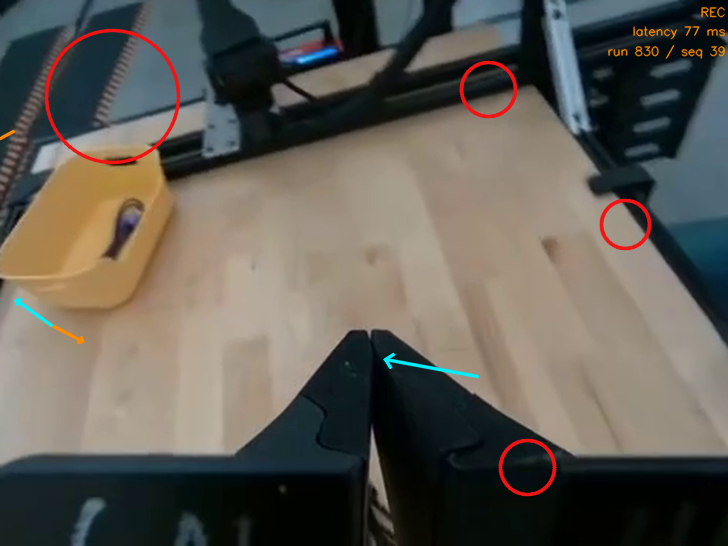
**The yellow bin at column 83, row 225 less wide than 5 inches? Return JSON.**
{"value": false}

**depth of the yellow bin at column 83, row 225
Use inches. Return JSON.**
{"value_in": 25.3}

